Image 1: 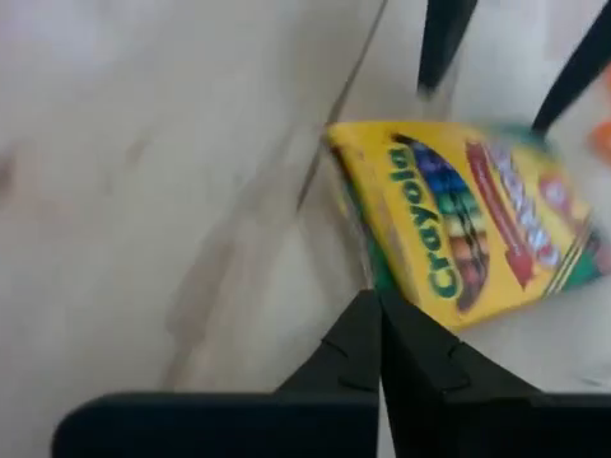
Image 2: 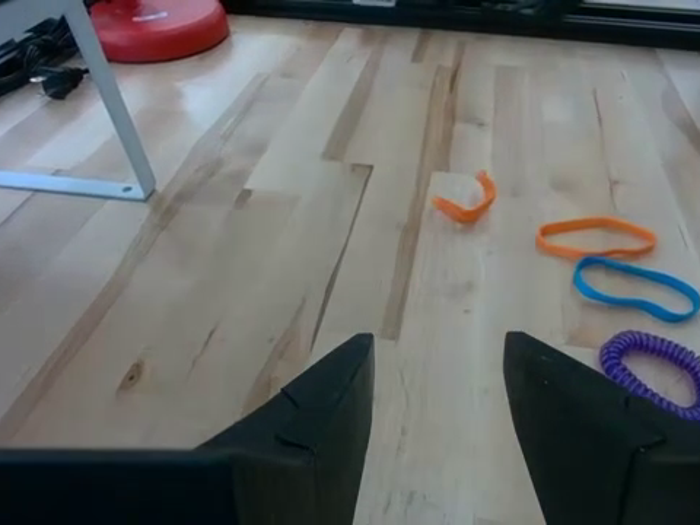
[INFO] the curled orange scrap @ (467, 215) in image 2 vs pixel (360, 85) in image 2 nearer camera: the curled orange scrap @ (467, 215) in image 2
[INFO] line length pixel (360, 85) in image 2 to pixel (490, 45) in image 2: 17 cm
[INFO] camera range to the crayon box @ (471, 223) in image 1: 13 cm
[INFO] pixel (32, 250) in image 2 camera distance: 32 cm
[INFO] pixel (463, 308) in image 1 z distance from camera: 12 cm
